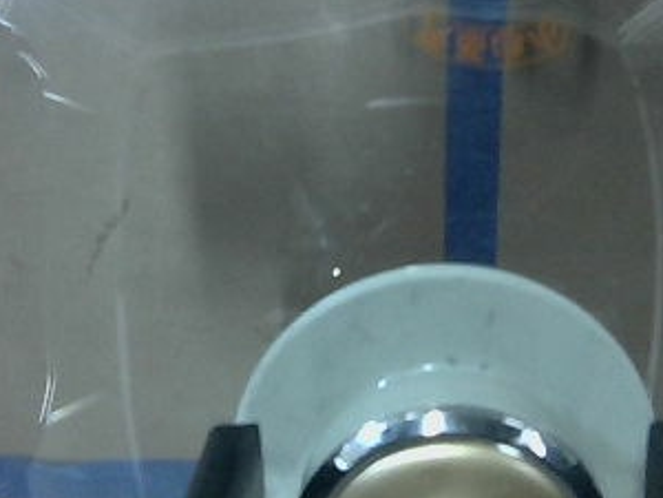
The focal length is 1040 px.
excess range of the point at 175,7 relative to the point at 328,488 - 4.2 centimeters.
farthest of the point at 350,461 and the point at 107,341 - The point at 107,341.
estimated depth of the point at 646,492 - 15.5 centimeters.
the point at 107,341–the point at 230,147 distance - 4.7 centimeters.
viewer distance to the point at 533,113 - 18.8 centimeters.
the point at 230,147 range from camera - 19.3 centimeters.
